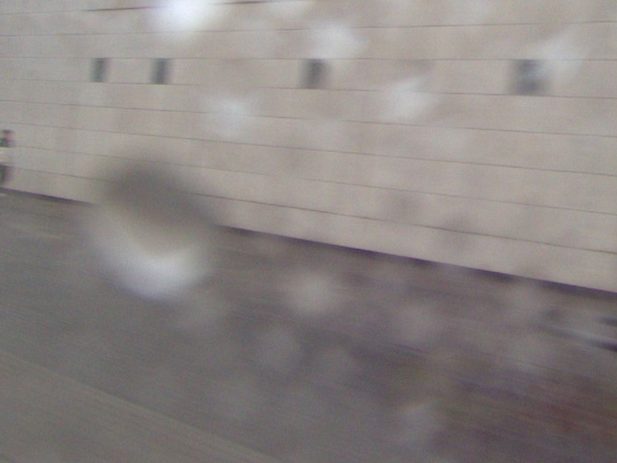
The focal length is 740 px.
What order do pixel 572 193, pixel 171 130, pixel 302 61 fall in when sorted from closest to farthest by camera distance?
pixel 572 193
pixel 302 61
pixel 171 130

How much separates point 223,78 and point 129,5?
3910mm

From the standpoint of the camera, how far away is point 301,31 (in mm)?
15631

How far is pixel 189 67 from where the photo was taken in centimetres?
1774

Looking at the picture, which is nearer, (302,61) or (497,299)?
(497,299)

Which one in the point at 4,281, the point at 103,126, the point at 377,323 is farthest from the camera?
the point at 103,126

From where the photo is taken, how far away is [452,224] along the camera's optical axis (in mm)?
13229

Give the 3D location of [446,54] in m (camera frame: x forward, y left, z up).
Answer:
(13.39, -2.55, 3.14)

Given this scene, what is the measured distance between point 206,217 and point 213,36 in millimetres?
3974

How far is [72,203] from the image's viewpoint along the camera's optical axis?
20.6m

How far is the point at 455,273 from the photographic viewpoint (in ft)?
42.8

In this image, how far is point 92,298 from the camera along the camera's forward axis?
7.89 meters

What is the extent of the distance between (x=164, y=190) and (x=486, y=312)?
11.0 m

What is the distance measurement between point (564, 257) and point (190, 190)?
9.15m

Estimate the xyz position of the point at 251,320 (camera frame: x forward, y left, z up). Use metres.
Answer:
(7.41, 0.53, -0.84)

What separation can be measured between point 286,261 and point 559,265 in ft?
14.8

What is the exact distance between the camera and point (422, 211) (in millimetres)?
13649

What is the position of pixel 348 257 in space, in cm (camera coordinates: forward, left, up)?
(1415, -78, -46)

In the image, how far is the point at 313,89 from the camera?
50.5ft

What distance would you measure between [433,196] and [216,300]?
6.32 m

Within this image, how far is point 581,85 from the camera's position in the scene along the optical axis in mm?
11684

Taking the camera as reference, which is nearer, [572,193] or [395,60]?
[572,193]
